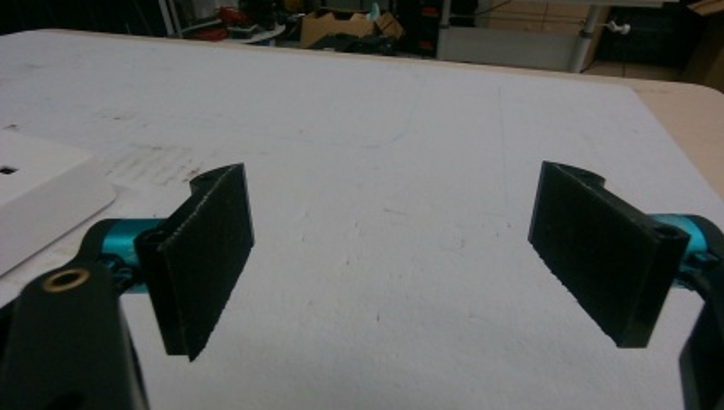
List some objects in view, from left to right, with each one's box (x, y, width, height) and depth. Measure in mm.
- white plastic box: [0, 130, 114, 143]; 175 mm
- brown cardboard box: [301, 9, 102, 39]; 2435 mm

